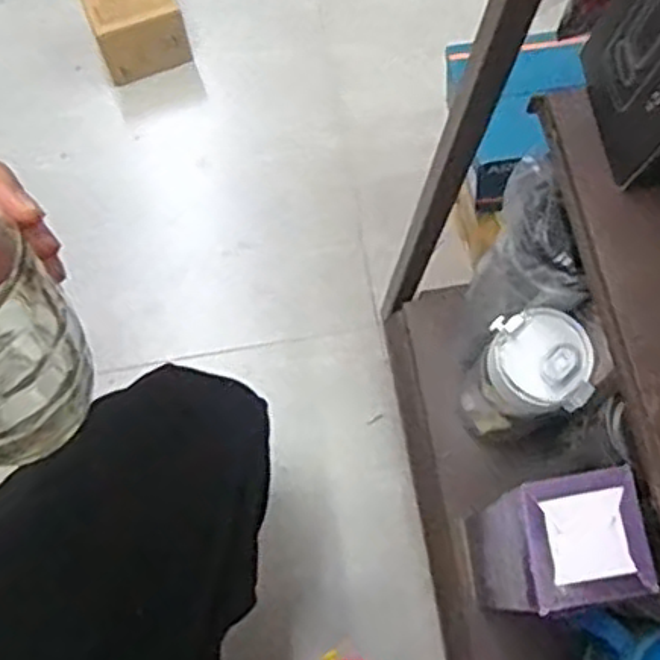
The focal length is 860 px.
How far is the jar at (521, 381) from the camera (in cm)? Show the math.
Edges: (465, 376), (598, 376)
Physical size ≈ 10.5 cm
Size in the image = 598 - 465 = 133 px
Distance from the camera = focal length · physical size / size in the image = 860 · 10.5 / 133 = 67.9 cm
